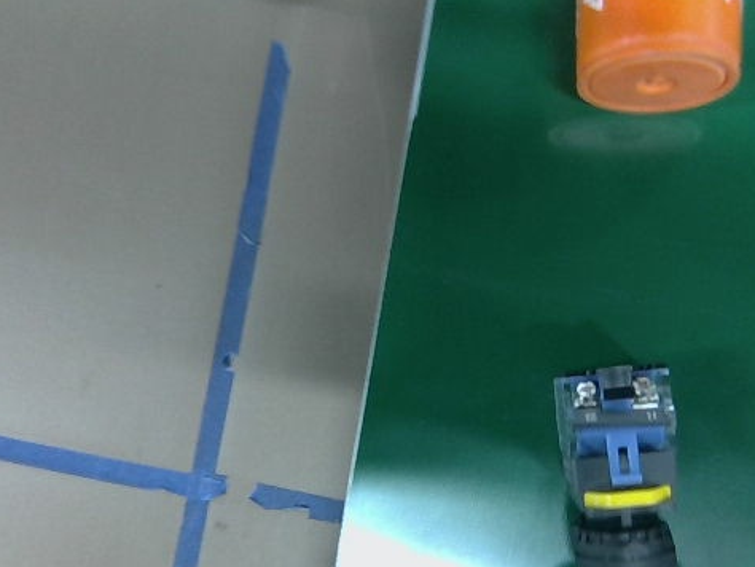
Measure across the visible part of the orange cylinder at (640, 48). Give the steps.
Physical size ~ 4.5 cm
Endpoints: (577, 48), (741, 48)
Size in the image = 741 - 577 = 164 px
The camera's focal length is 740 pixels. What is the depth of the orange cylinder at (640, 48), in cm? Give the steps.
Depth = focal length * physical size / size in the image = 740 * 4.5 / 164 = 20.3 cm
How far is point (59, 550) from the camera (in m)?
0.31
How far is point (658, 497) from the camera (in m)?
0.21
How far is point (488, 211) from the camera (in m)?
0.23
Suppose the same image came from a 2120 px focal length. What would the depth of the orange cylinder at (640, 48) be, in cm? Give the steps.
Depth = focal length * physical size / size in the image = 2120 * 4.5 / 164 = 58.2 cm
